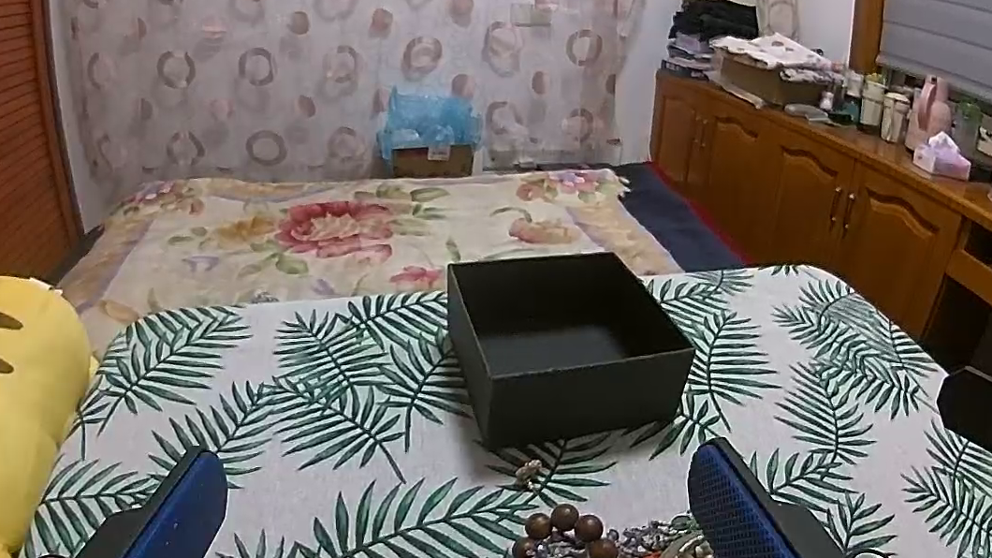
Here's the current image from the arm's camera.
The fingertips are 15.3 cm off the table.
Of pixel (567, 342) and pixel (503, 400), pixel (567, 342) is lower.
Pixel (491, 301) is 2.7 cm above the table.
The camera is 25.0 cm above the table.
